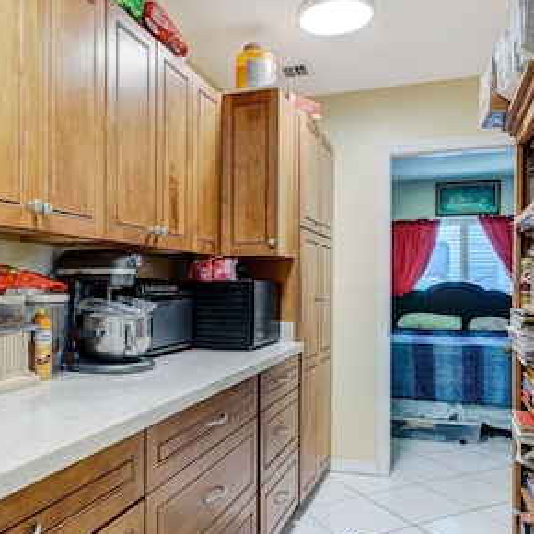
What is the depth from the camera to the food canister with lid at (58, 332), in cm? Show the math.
Opposite edges: (53, 292), (53, 372)
Real size across the line of sight ≈ 27.1 cm
Apparent size = 372 − 292 = 80 px
Focal length ≈ 510 px
Distance = focal length × real size / apparent size = 510 × 27.1 / 80 = 172.8 cm
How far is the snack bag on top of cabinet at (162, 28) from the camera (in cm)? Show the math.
Opposite edges: (143, 4), (186, 55)
Real size across the line of sight ≈ 25.1 cm
Apparent size = √((186 − 143)² + (55 − 4)²) = 67 px
Distance = focal length × real size / apparent size = 510 × 25.1 / 67 = 191.1 cm
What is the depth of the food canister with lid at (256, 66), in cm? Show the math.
Opposite edges: (256, 43), (256, 89)
Real size across the line of sight ≈ 22.4 cm
Apparent size = 89 − 43 = 46 px
Distance = focal length × real size / apparent size = 510 × 22.4 / 46 = 248.3 cm
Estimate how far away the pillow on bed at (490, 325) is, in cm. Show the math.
Opposite edges: (468, 324), (508, 324)
Real size across the line of sight ≈ 34.3 cm
Apparent size = 508 − 468 = 40 px
Distance = focal length × real size / apparent size = 510 × 34.3 / 40 = 437.3 cm
